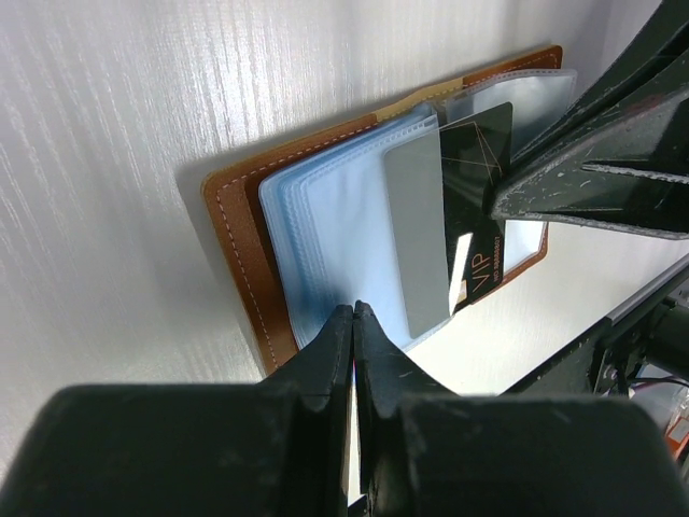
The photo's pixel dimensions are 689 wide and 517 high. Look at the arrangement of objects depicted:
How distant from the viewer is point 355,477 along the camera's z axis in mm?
208

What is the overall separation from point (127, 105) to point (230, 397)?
0.09m

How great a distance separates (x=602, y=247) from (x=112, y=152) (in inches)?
11.83

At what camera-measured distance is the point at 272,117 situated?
116 mm

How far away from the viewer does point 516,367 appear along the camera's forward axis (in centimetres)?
27.7

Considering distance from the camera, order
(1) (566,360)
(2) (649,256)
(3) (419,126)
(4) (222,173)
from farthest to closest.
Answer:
1. (2) (649,256)
2. (1) (566,360)
3. (3) (419,126)
4. (4) (222,173)

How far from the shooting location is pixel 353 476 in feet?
0.68

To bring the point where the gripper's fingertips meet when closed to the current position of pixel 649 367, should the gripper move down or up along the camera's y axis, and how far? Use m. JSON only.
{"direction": "down", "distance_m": 0.090}

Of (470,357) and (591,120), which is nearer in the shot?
(591,120)

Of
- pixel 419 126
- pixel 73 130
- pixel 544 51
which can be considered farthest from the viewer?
pixel 544 51

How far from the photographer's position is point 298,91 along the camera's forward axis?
4.63 inches

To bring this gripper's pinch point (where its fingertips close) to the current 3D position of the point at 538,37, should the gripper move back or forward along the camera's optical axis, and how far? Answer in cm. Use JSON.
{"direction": "forward", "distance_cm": 2.1}

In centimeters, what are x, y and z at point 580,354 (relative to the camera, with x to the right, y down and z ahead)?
(18.6, 7.7, 33.6)

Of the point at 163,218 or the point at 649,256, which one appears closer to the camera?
the point at 163,218

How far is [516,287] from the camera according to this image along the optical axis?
0.23 m

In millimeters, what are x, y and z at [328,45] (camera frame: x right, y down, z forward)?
(-6, -60, 118)

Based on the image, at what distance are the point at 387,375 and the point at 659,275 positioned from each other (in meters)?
0.43

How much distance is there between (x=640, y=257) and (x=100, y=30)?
15.48 inches

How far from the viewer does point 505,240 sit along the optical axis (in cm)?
18.5

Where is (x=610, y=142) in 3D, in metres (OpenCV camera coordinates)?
(0.093, -0.042, 0.149)

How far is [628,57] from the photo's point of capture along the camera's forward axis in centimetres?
15.4

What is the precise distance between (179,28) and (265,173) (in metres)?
0.04

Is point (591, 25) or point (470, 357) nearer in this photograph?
point (591, 25)

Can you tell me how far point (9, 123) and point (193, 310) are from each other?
0.06m

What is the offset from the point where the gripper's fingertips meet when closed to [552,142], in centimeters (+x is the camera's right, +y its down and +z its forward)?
(7.5, -6.3, 0.7)

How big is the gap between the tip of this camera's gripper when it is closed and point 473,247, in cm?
5.9

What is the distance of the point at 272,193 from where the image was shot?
115mm
